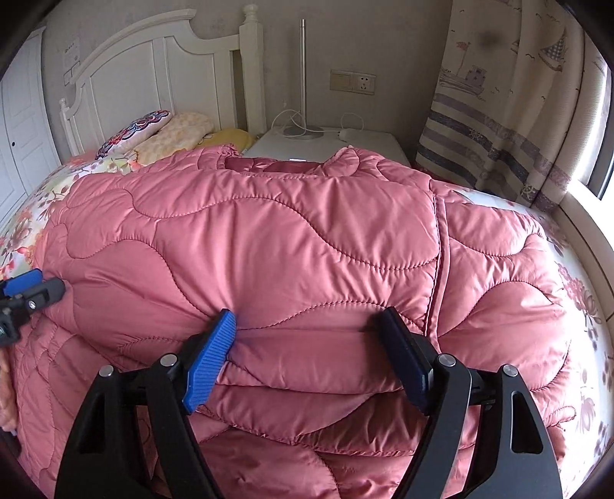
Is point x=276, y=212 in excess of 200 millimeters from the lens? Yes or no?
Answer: no
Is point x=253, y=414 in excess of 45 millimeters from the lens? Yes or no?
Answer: yes
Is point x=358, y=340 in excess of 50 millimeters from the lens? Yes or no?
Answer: yes
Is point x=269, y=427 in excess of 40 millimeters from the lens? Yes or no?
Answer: yes
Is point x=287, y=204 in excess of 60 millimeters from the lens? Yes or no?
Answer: yes
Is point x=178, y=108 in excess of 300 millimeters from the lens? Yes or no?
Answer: yes
